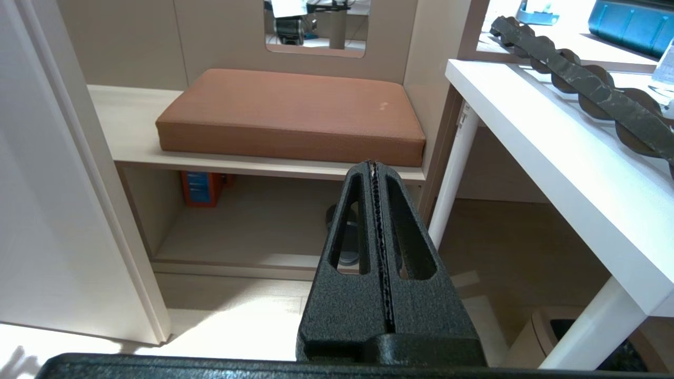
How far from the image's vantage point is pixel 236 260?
1.05 m

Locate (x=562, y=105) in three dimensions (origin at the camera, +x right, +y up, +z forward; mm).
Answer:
(330, 130, 490)

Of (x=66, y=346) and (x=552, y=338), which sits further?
(x=66, y=346)

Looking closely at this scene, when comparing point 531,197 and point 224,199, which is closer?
point 224,199

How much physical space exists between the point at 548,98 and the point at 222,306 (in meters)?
0.94

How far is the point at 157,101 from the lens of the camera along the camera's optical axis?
110.9 cm

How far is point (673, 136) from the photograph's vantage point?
12.75 inches

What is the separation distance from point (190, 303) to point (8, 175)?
21.48 inches

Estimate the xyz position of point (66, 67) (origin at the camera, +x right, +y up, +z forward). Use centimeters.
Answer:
(-40.7, 18.9, 49.6)

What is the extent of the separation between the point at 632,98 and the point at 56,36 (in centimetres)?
75.7

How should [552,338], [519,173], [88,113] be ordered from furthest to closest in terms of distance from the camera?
1. [519,173]
2. [552,338]
3. [88,113]

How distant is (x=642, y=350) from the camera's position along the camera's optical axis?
70.9 cm

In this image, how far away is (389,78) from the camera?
117.9 centimetres

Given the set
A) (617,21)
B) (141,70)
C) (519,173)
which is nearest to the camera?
(617,21)

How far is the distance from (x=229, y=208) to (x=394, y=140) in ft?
2.22

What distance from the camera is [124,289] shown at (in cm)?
74.7

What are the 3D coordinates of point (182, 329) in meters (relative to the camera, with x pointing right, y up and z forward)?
(-0.428, -0.372, 0.916)

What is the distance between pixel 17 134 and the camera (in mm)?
541

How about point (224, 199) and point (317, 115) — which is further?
point (224, 199)

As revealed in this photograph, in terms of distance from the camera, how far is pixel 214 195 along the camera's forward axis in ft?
3.96

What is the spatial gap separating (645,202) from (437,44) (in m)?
0.62

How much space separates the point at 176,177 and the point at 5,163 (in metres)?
0.54

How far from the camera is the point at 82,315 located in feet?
2.71
